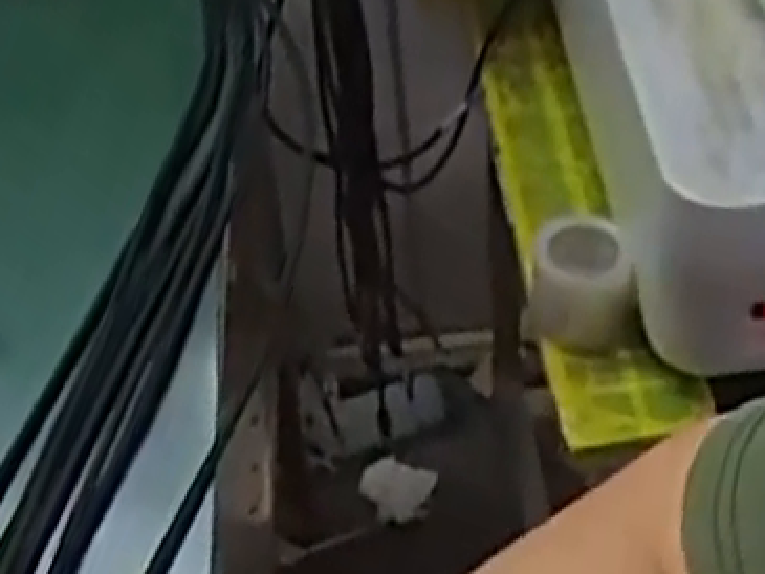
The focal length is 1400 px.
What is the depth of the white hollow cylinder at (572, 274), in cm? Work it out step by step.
Opposite edges: (579, 213), (579, 350)
True size: about 7.5 cm
Size in the image = 350 - 213 = 137 px
Depth = focal length * true size / size in the image = 1400 * 7.5 / 137 = 76.6 cm
